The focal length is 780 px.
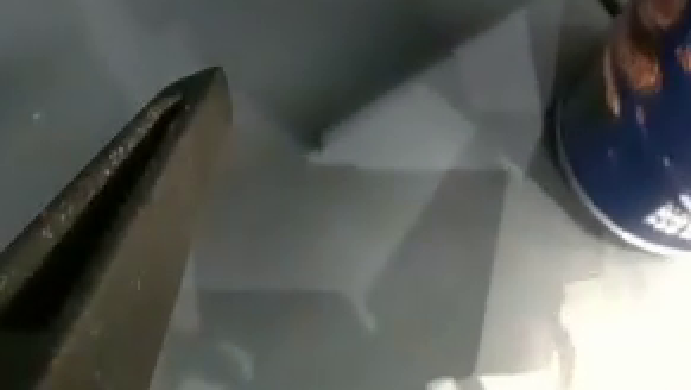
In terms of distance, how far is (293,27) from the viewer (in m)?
0.218

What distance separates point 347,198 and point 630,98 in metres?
0.079

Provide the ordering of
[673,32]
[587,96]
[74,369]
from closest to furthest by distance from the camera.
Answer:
[74,369] → [673,32] → [587,96]

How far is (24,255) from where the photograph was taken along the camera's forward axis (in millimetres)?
92

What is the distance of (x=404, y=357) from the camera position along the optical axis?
20.3cm

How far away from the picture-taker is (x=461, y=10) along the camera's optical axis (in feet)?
0.721

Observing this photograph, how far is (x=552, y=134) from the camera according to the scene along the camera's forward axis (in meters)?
0.214

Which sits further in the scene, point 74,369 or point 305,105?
point 305,105

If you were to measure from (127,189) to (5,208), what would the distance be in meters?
0.117

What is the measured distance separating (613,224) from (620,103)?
43 mm

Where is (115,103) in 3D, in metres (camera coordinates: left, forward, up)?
(0.059, 0.213, 0.024)

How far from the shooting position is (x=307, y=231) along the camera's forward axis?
0.682 feet

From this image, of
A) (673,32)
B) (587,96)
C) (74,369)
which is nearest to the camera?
(74,369)

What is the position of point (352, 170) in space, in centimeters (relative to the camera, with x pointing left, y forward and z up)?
(-0.3, 21.1, 0.7)

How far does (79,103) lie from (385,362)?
10.4cm

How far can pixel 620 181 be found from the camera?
0.183m

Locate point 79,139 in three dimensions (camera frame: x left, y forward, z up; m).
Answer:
(0.067, 0.212, 0.015)

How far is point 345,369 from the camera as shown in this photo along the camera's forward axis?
202 millimetres

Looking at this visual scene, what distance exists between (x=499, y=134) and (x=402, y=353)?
0.212ft

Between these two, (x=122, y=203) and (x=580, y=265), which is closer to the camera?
(x=122, y=203)

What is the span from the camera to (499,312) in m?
0.205

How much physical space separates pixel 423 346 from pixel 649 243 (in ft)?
0.214
